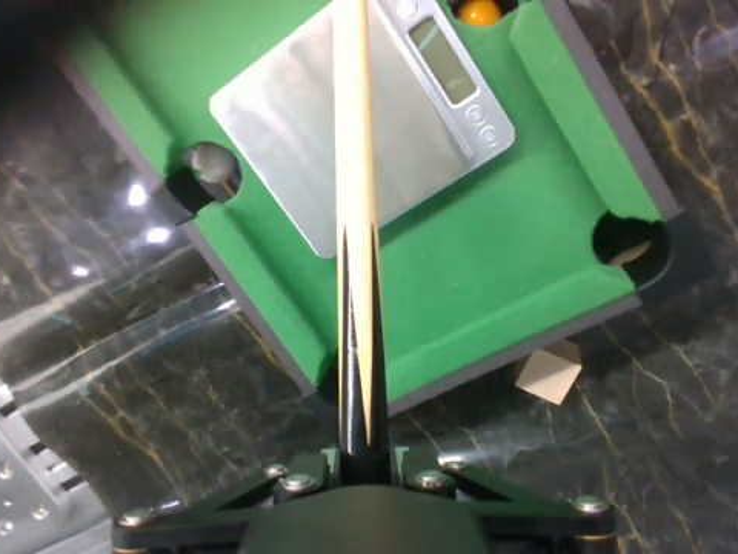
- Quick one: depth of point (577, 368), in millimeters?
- 421 mm.
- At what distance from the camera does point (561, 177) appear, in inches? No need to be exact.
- 14 in.
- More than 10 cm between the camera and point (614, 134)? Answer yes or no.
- Yes.
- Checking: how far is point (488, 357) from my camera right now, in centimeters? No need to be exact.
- 38 cm.
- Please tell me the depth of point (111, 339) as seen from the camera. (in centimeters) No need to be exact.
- 51 cm.
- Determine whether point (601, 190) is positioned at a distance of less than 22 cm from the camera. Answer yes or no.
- No.
